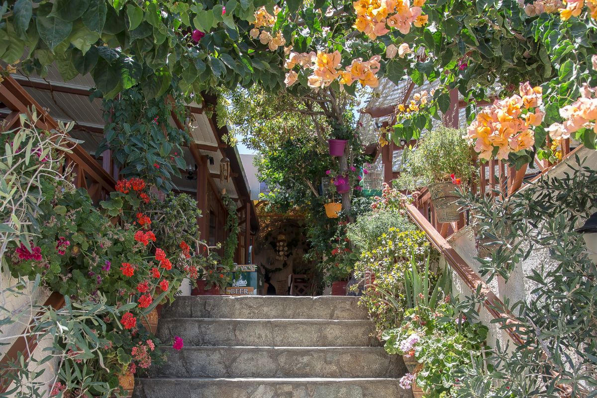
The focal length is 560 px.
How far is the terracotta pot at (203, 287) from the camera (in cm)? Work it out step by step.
Edge pixels: (192, 289), (220, 289)
Actual size ≈ 34.5 cm
Size in the image = 220 − 192 = 28 px
Distance from the camera = focal length × actual size / size in the image = 560 × 34.5 / 28 = 690.0 cm
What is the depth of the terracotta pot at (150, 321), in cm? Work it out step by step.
Edge pixels: (155, 308), (155, 334)
Actual size ≈ 19.6 cm
Size in the image = 334 − 308 = 26 px
Distance from the camera = focal length × actual size / size in the image = 560 × 19.6 / 26 = 422.2 cm
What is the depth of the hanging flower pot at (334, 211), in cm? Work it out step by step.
Edge pixels: (324, 207), (342, 207)
Actual size ≈ 23.4 cm
Size in the image = 342 − 324 = 18 px
Distance from the camera = focal length × actual size / size in the image = 560 × 23.4 / 18 = 728.0 cm
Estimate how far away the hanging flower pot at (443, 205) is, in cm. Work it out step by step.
Edge pixels: (441, 182), (451, 222)
Actual size ≈ 27.9 cm
Size in the image = √((451 − 441)² + (222 − 182)²) = 41 px
Distance from the camera = focal length × actual size / size in the image = 560 × 27.9 / 41 = 381.1 cm
